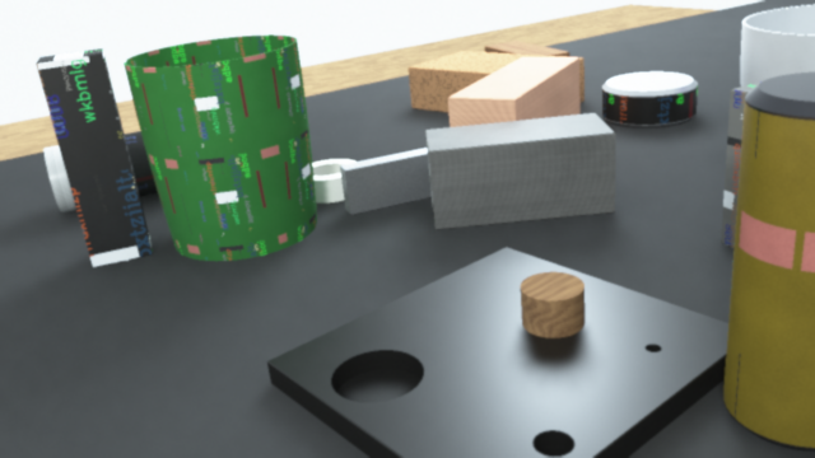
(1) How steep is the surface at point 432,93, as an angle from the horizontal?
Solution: 90°
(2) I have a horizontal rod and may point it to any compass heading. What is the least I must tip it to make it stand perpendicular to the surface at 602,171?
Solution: 0°
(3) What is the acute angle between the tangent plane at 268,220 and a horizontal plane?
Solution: 86°
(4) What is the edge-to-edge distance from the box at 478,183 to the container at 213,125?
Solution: 81 millimetres
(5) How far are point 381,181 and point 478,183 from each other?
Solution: 85 millimetres
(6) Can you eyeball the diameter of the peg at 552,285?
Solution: 30 millimetres
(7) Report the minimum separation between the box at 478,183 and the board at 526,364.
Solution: 66 millimetres
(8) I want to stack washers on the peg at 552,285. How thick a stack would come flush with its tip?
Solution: 20 millimetres
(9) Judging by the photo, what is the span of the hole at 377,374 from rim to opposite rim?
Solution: 42 millimetres
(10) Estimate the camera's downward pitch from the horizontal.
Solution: 22°
